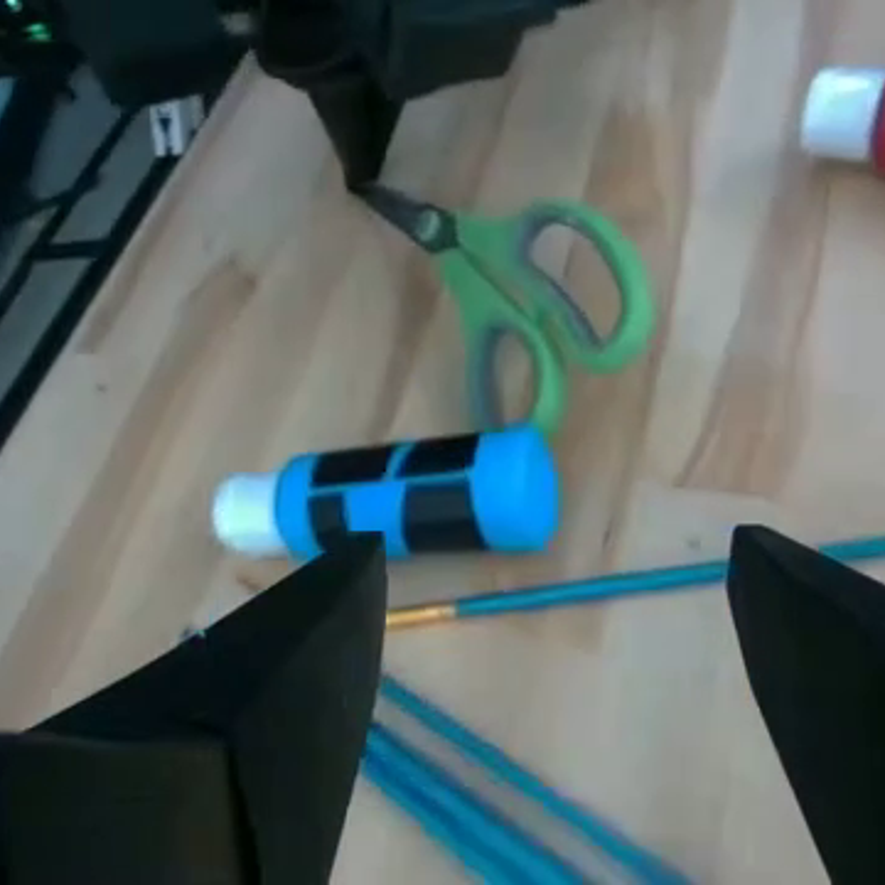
<question>Quick one: fingertip distance to the blue paint tube seen at (387, 492)?
(A) 0.055 metres (B) 0.114 metres</question>
<answer>B</answer>
<question>To get my fingers lined up with the blue-handled brush seen at (642, 583), which way and how far do I move sideways?
(A) right 0.026 metres (B) left 0.026 metres</question>
<answer>A</answer>
<question>From the fingertips, how far forward (along the gripper axis) is the blue-handled brush seen at (642, 583)?
(A) 0.086 metres (B) 0.123 metres (C) 0.177 metres</question>
<answer>A</answer>
<question>In the wrist camera's image, what's the vertical gap between the blue-handled brush seen at (642, 583) and the gripper's pointing direction?
(A) up 0.054 metres (B) down 0.054 metres</question>
<answer>B</answer>
